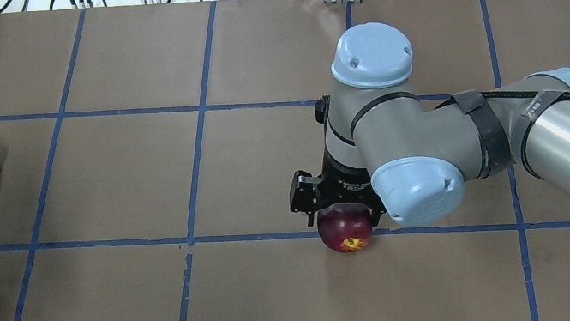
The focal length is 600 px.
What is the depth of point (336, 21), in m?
1.050
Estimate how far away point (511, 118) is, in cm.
54.4
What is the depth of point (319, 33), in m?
1.046
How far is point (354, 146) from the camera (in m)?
0.646
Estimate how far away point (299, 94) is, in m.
0.992
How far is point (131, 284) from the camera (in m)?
0.868
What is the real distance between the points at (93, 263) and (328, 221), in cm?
36.3
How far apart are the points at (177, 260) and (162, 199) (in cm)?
10.9
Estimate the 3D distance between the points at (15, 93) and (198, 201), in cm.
40.9
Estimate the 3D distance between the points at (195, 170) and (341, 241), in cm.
27.9
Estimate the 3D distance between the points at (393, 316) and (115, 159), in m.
0.511
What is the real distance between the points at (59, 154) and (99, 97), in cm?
12.1
